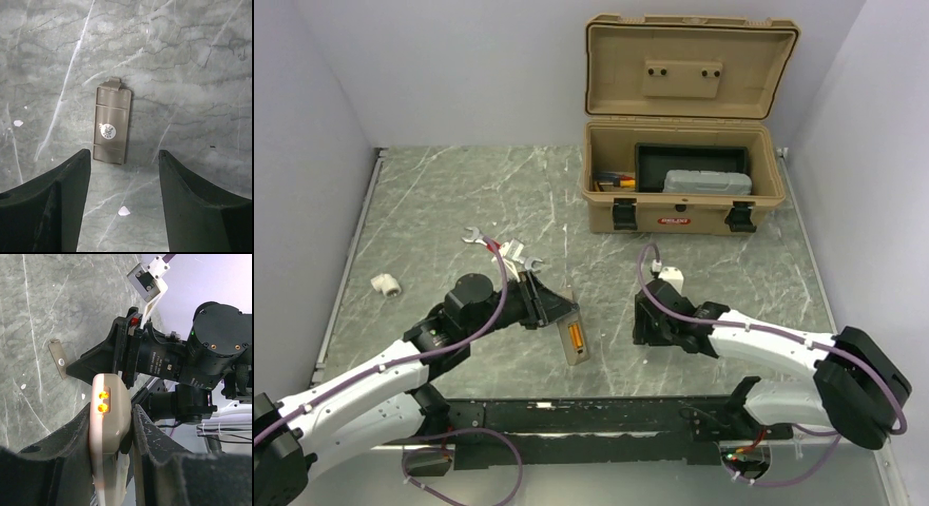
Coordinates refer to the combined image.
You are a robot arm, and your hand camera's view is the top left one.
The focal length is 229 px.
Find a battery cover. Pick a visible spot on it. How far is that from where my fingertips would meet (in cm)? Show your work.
Where the fingertips would meet: at (123, 153), depth ~ 14.9 cm
Battery cover: at (111, 124), depth ~ 15.6 cm
Ahead = object depth - fingertip depth = 15.6 - 14.9 = 0.7 cm
Right of the fingertips ~ -0.8 cm
Down from the fingertips ~ -1.9 cm
Total distance = sqrt(ahead**2 + right**2 + down**2) = sqrt(0.7**2 + (-0.8)**2 + (-1.9)**2) = 2.2 cm
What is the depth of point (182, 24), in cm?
12.9
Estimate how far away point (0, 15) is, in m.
0.15
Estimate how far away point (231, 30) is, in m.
0.12
